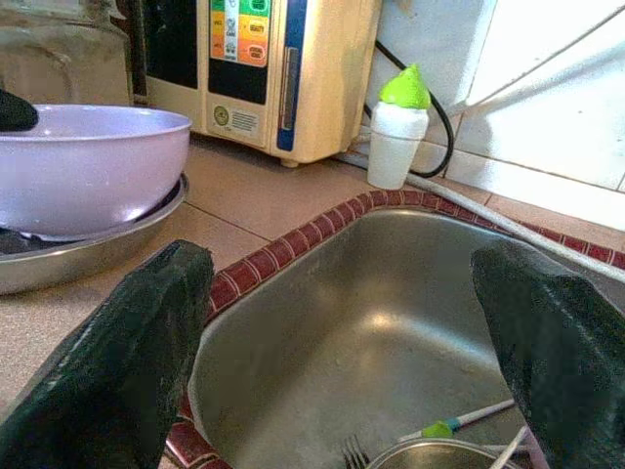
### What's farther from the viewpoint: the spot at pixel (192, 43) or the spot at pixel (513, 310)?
the spot at pixel (192, 43)

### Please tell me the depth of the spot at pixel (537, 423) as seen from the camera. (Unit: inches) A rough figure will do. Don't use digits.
three inches

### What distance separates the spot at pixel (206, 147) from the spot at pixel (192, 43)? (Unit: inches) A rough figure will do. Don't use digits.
four inches

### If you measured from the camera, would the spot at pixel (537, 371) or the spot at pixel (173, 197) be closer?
the spot at pixel (537, 371)

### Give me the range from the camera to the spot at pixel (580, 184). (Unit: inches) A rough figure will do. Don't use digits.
sixteen inches

